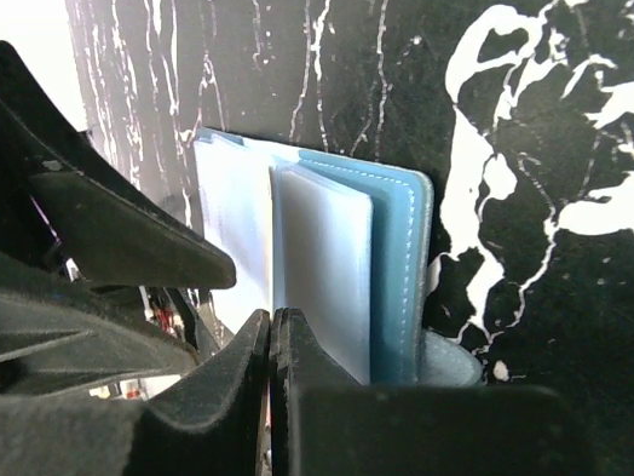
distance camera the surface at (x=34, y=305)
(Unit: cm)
The range from the camera to the surface at (x=34, y=305) is 14.0 cm.
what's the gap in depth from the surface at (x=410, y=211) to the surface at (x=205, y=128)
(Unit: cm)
The surface at (x=205, y=128) sits deeper in the scene than the surface at (x=410, y=211), by 11.5 cm.
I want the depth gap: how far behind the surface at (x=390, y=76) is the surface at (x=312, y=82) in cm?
In this image, the surface at (x=312, y=82) is behind the surface at (x=390, y=76) by roughly 2.8 cm.
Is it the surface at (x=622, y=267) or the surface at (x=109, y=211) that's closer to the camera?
Looking at the surface at (x=622, y=267) and the surface at (x=109, y=211), the camera sits closer to the surface at (x=622, y=267).
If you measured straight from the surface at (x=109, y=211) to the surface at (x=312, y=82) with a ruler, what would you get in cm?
The straight-line distance between the surface at (x=109, y=211) and the surface at (x=312, y=82) is 9.1 cm.
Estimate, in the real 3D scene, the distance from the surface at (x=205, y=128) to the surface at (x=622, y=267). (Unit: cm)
The actual distance between the surface at (x=205, y=128) and the surface at (x=622, y=267) is close to 19.0 cm.
